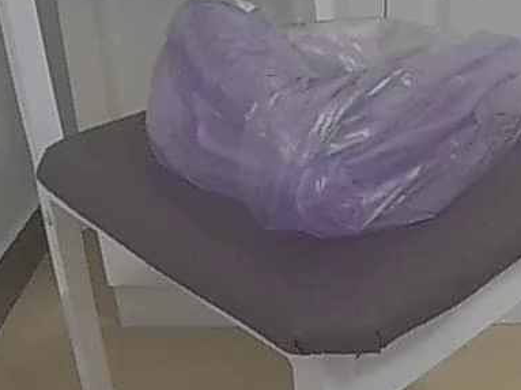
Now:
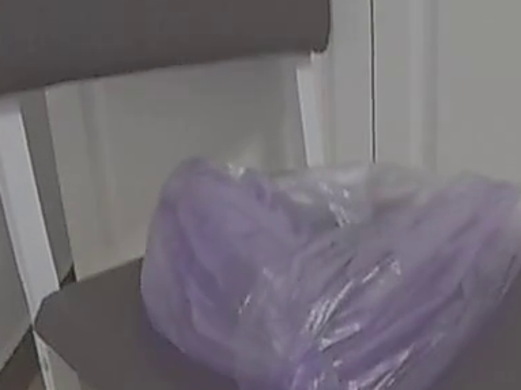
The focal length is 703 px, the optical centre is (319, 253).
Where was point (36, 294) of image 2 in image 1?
[39, 143]
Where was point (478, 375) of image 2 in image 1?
[490, 209]
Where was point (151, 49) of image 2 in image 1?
out of view
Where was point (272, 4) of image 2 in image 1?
out of view
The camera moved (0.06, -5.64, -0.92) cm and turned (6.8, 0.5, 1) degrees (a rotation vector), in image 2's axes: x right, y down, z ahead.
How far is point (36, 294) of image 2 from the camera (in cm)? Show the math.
Same point in image 1: (39, 143)
Lens distortion: too large to triangulate
Depth by eye ≈ 58.4 cm
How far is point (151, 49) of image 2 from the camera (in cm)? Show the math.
Same point in image 1: out of view, so can't triangulate
Depth by eye ≈ 59.4 cm
